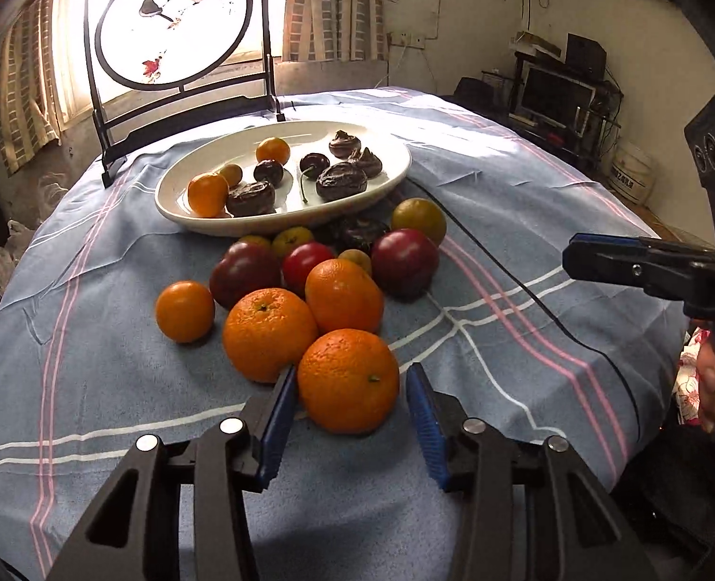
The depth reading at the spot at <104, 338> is 145 millimetres.
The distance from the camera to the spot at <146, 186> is 289 millimetres.
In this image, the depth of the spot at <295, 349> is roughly 119 millimetres.
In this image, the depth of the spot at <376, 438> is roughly 116 millimetres.
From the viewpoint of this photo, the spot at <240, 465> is 63 millimetres away.
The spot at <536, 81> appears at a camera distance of 1053 millimetres.
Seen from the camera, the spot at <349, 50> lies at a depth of 857 millimetres.
